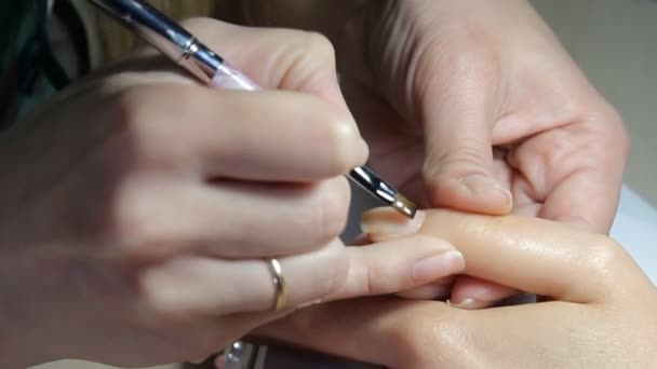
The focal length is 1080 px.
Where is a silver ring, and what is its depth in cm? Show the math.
Position in the image: (278, 284)
Opposite edges: (273, 259), (282, 309)
Apparent size = √((282 - 273)² + (309 - 259)²) = 51 px
True size ≈ 1.7 cm
Distance from the camera = focal length · true size / apparent size = 1080 · 1.7 / 51 = 36.0 cm
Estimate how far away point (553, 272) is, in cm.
43.6
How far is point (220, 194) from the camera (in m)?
0.335
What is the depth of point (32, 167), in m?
0.358
